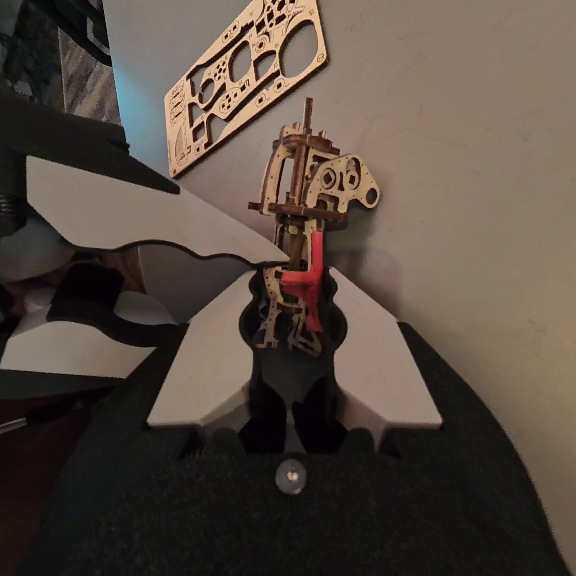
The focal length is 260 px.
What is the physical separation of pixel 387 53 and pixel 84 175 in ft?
0.53

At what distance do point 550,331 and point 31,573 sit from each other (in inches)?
6.17

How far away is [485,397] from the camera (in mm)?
107

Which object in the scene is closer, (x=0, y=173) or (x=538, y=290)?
(x=0, y=173)

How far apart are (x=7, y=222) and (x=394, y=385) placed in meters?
0.12

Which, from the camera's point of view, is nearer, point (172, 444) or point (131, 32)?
point (172, 444)

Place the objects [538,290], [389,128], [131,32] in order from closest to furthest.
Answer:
1. [538,290]
2. [389,128]
3. [131,32]

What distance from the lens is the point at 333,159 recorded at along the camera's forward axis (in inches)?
4.70

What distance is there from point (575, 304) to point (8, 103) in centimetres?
19.3

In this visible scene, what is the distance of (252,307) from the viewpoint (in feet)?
0.34

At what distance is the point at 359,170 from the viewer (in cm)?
12.9

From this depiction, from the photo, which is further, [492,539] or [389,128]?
[389,128]

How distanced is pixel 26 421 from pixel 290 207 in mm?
233

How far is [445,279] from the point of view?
0.394 ft

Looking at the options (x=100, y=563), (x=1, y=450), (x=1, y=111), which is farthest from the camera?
(x=1, y=450)

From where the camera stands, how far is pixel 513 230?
107 mm

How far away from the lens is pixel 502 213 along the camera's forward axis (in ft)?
0.36

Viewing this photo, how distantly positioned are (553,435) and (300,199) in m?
0.14

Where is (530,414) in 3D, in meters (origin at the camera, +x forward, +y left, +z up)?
(0.099, -0.097, -0.050)

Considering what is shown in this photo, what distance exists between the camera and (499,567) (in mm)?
37

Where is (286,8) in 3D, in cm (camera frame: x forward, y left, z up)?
(18.6, 0.0, 19.2)

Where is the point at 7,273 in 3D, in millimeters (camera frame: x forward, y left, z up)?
(100, 103, 5)

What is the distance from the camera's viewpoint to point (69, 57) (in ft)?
8.60
